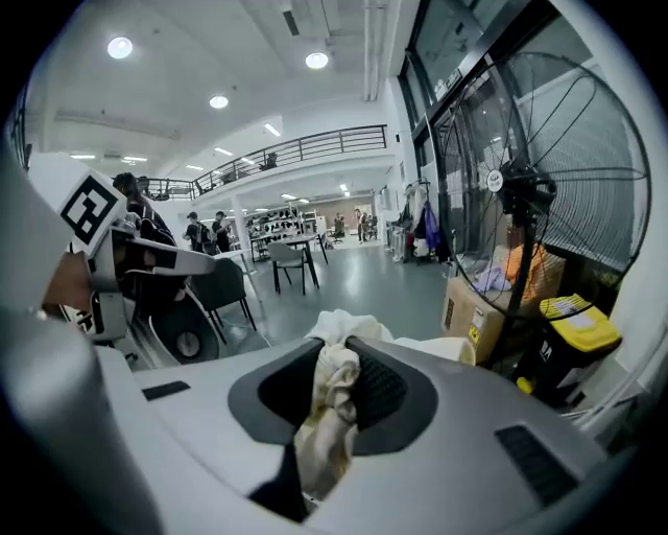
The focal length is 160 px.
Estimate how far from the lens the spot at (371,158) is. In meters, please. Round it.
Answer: 4.2
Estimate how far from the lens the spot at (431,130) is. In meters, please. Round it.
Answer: 2.0
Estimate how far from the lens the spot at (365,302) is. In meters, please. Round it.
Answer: 1.8
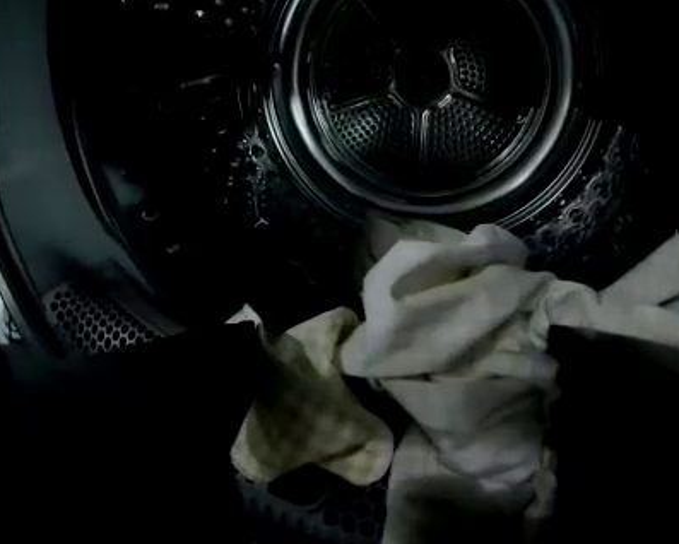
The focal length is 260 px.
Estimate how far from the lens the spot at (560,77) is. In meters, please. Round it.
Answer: 0.2
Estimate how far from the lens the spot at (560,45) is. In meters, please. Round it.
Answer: 0.2
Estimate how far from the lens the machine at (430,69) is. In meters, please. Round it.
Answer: 0.3
